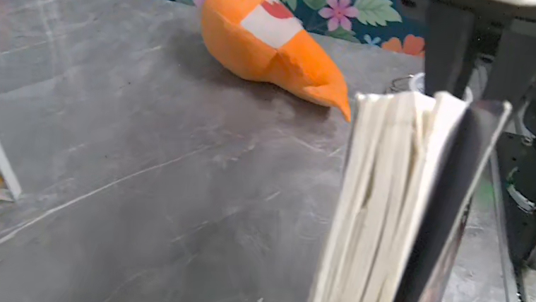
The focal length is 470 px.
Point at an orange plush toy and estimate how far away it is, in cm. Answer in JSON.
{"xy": [257, 39], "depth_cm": 55.3}
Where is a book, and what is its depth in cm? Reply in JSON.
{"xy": [421, 141], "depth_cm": 11.9}
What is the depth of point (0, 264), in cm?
41.4
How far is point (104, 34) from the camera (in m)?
0.650
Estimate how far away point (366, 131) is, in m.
0.124
